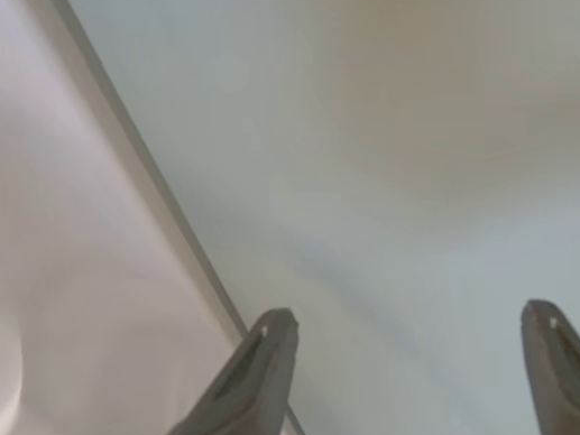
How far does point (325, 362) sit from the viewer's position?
0.276 meters

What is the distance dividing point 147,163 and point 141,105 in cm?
2.4

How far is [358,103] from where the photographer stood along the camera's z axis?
0.190 meters

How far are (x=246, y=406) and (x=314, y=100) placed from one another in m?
0.129

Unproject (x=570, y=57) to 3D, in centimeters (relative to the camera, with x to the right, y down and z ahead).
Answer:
(9.1, -5.3, 16.7)

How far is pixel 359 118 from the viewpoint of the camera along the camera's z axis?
7.60 inches

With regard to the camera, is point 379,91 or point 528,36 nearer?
point 528,36

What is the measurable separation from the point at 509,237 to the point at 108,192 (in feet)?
0.525

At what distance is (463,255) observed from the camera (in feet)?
0.726

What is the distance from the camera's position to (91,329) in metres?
0.282

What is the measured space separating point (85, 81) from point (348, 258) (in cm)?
11.5

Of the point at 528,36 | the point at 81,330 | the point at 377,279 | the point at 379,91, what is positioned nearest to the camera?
the point at 528,36

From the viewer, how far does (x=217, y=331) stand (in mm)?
273

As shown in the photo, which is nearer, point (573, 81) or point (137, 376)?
point (573, 81)

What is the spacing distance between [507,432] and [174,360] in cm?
18.9

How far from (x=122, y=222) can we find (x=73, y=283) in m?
0.046

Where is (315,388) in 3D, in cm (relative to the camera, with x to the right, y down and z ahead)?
(1.4, 9.2, 29.0)

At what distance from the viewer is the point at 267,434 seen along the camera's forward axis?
3.40 inches

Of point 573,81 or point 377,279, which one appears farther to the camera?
point 377,279

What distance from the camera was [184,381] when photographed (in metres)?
0.300

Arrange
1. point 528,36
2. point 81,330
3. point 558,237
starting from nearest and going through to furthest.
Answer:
1. point 528,36
2. point 558,237
3. point 81,330

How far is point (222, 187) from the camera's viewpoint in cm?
22.0

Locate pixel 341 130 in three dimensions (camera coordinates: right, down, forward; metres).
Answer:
(0.019, -0.030, 0.197)
